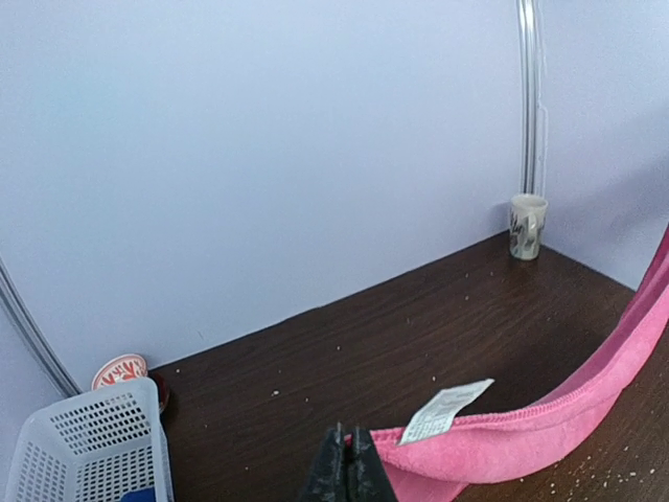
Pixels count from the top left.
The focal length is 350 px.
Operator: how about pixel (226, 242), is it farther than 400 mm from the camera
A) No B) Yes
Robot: B
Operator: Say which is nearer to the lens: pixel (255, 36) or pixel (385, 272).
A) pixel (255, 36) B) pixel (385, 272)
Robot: A
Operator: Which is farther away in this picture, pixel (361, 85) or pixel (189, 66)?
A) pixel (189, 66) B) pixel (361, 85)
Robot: B
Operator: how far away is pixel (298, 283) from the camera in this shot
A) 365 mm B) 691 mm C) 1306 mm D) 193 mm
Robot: B
